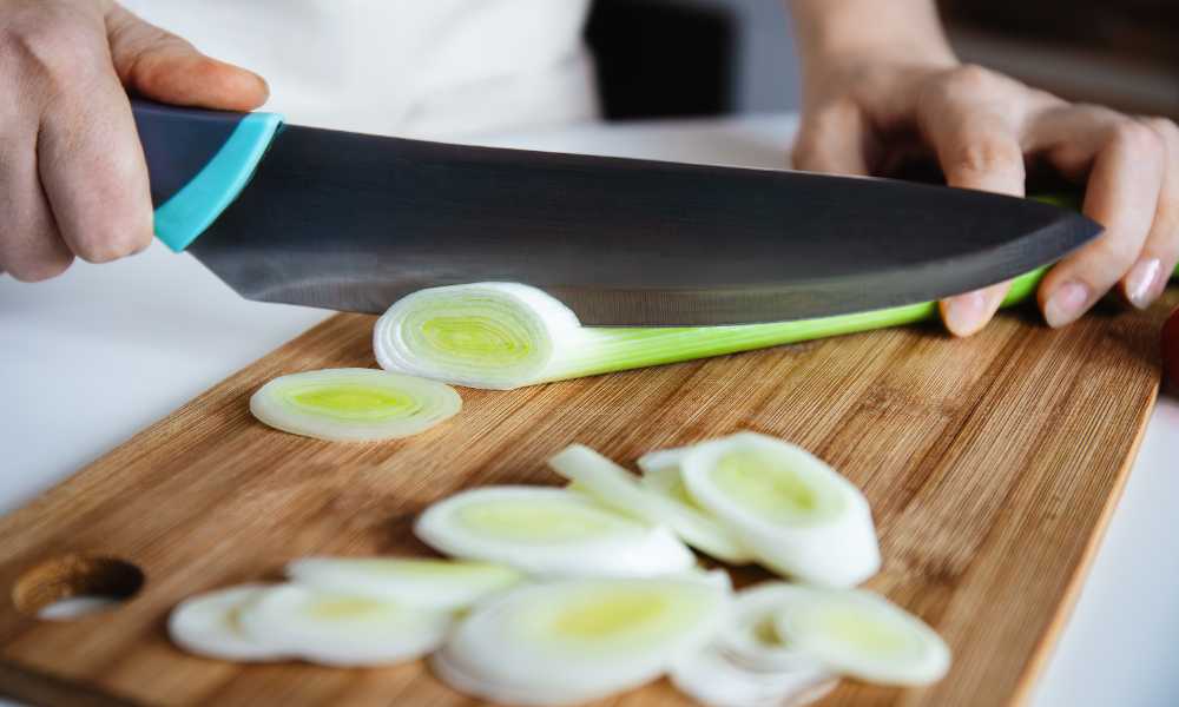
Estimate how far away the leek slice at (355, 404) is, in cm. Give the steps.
Opposite edges: (249, 404), (461, 404)
Actual size ≈ 4.3 cm
Size in the image = 461 - 249 = 212 px
Focal length ≈ 1820 px
Depth = focal length · actual size / size in the image = 1820 · 4.3 / 212 = 36.9 cm
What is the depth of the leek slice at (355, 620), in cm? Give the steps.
Opposite edges: (240, 611), (433, 648)
Actual size ≈ 3.3 cm
Size in the image = √((433 - 240)² + (648 - 611)²) = 197 px
Depth = focal length · actual size / size in the image = 1820 · 3.3 / 197 = 30.5 cm
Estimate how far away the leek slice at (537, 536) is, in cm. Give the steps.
Opposite edges: (415, 534), (688, 548)
Actual size ≈ 4.8 cm
Size in the image = √((688 - 415)² + (548 - 534)²) = 273 px
Depth = focal length · actual size / size in the image = 1820 · 4.8 / 273 = 32.0 cm
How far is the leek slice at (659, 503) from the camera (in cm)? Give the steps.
Opposite edges: (556, 454), (753, 562)
Actual size ≈ 4.1 cm
Size in the image = √((753 - 556)² + (562 - 454)²) = 225 px
Depth = focal length · actual size / size in the image = 1820 · 4.1 / 225 = 33.2 cm
